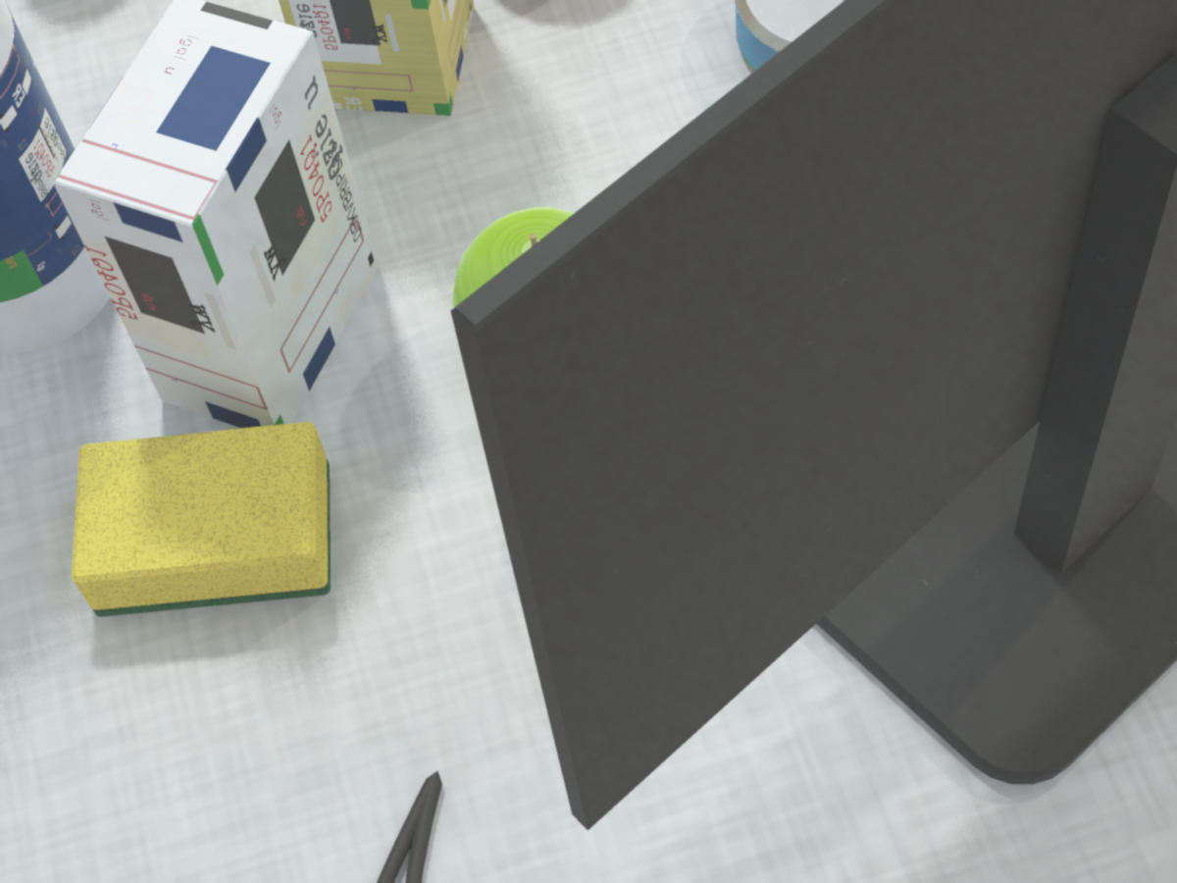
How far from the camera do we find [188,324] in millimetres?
822

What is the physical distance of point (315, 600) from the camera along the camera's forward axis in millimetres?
848

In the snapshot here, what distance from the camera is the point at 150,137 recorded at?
77.1cm

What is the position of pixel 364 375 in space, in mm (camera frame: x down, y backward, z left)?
(-29, -901, 99)

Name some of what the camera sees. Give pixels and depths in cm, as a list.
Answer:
- box (224,213): 76.9 cm

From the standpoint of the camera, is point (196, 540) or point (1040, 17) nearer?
point (1040, 17)

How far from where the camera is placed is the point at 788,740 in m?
0.802

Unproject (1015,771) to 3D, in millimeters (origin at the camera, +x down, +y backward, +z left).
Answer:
(125, -779, -162)

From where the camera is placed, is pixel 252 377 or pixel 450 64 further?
pixel 450 64

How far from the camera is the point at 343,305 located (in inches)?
35.62

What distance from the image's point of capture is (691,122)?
1.460ft

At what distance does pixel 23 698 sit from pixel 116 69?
330 millimetres

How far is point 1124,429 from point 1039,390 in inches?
1.46

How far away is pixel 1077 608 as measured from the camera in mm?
810

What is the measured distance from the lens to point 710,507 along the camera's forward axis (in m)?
0.579

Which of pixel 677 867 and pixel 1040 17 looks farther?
pixel 677 867

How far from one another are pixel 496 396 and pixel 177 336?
0.418m

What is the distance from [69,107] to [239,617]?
29.4cm
